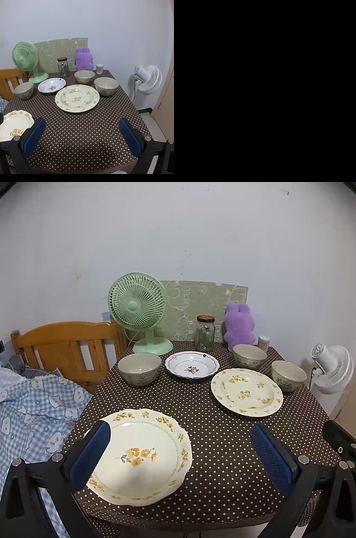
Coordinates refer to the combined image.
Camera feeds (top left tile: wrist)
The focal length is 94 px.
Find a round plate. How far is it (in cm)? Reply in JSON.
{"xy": [77, 98], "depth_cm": 46.1}
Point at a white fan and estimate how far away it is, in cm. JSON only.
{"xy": [147, 79], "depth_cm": 63.7}
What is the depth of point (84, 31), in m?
0.611
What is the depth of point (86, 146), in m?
0.262
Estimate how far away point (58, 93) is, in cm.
45.3
